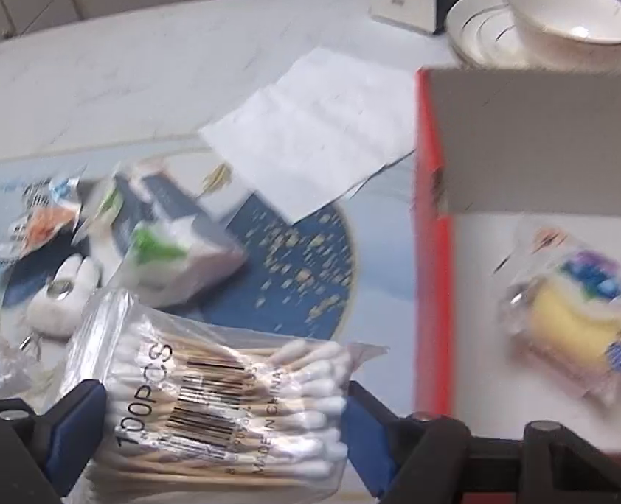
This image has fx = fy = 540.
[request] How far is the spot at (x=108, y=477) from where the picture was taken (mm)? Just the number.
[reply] 123
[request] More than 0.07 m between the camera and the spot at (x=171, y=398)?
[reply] Yep
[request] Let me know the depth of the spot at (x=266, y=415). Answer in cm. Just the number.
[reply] 13.2
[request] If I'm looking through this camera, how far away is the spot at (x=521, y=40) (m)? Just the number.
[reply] 0.395
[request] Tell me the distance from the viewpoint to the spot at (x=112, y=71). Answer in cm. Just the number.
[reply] 55.3
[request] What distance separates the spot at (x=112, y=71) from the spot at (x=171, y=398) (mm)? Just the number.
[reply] 514
